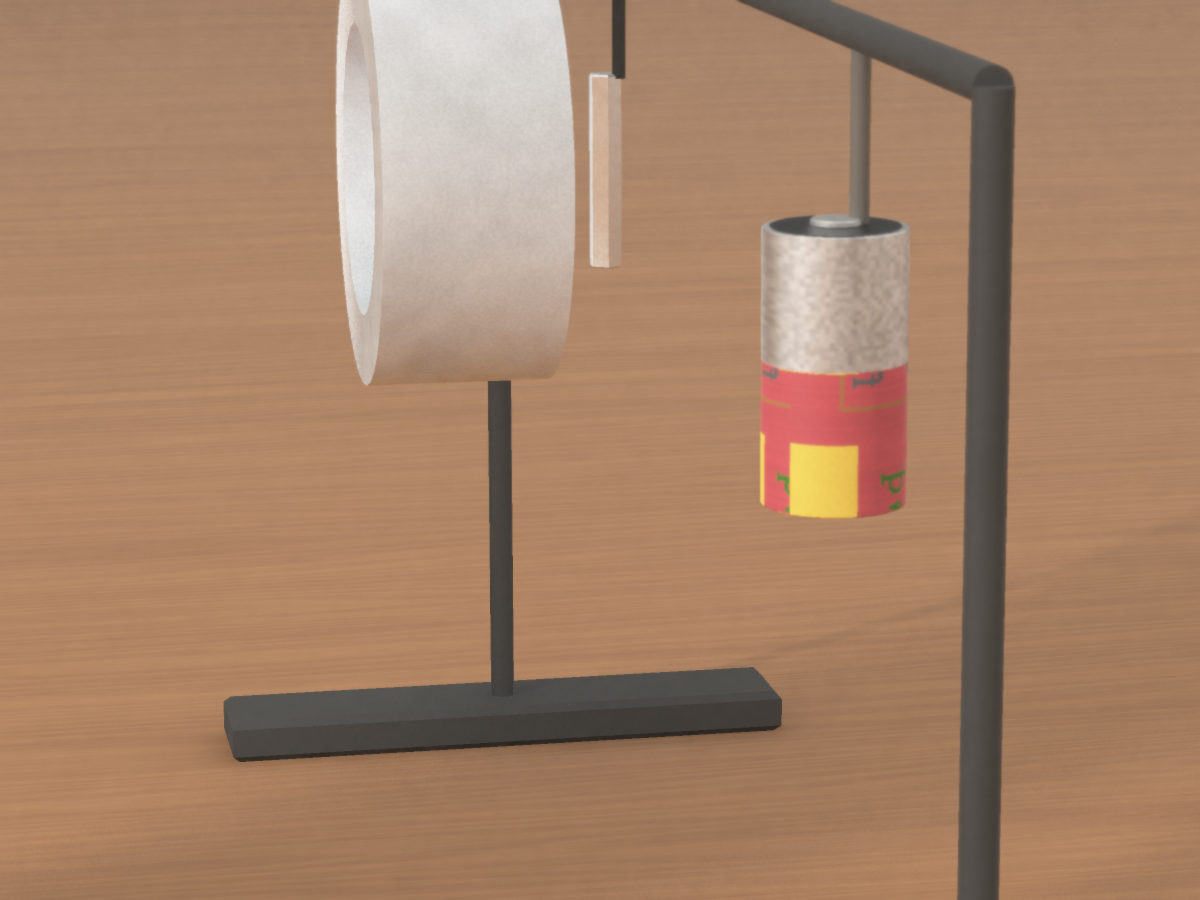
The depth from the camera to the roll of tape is 91.0 cm.
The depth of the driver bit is 86.0 cm.
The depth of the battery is 63.8 cm.
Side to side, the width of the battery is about 2.6 cm.
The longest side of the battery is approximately 5.3 cm.
